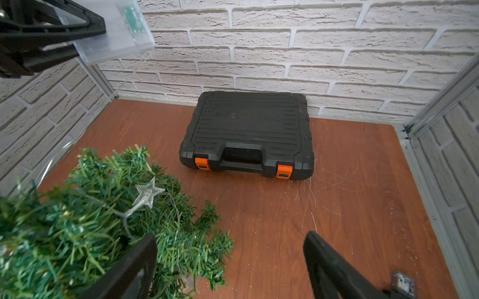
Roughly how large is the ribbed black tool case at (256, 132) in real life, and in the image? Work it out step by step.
True span ≈ 35.1 cm
Endpoints: (188, 126), (311, 138)
Span in the image = √((311 - 188)² + (138 - 126)²) = 124 px
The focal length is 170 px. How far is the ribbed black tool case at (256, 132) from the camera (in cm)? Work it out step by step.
Distance = focal length · true span / span in the image = 170 · 35.1 / 124 = 48.1 cm
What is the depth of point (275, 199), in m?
0.441
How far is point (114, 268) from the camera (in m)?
0.064
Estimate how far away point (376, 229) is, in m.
0.383
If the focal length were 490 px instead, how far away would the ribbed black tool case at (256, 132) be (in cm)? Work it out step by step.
Distance = focal length · true span / span in the image = 490 · 35.1 / 124 = 138.7 cm
